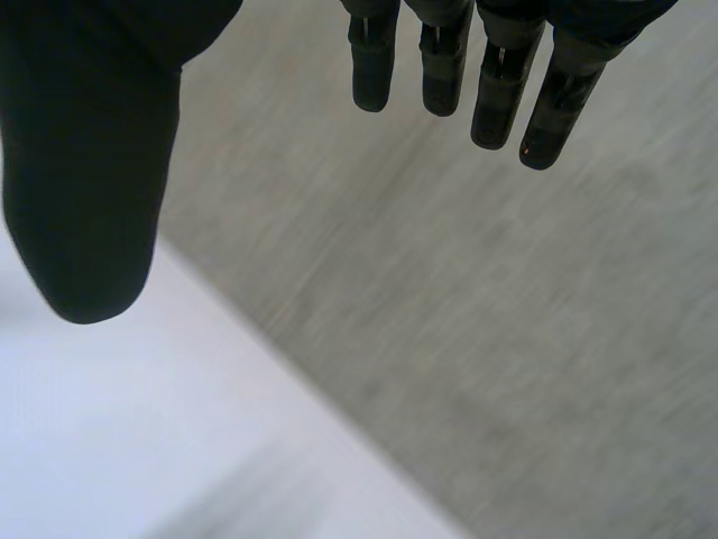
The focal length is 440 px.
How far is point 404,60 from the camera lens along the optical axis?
653mm

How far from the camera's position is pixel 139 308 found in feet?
1.934

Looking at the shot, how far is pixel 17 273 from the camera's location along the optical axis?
1.713 ft
